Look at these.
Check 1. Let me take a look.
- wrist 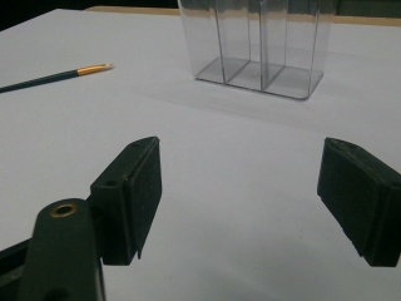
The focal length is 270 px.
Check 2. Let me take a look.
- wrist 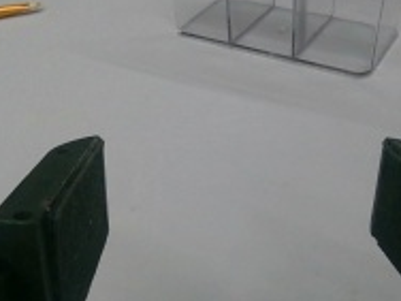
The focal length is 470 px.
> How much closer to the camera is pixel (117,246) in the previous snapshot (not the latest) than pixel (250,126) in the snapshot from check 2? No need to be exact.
15 cm
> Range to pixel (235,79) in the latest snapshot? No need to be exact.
approximately 26 cm
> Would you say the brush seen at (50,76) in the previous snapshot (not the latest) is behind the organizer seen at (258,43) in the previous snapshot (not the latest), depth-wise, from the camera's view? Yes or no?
yes
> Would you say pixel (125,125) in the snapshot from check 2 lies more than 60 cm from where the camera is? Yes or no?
no
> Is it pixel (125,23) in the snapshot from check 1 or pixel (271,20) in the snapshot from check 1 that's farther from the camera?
pixel (125,23) in the snapshot from check 1
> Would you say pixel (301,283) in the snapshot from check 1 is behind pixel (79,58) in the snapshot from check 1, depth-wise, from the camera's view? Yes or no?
no
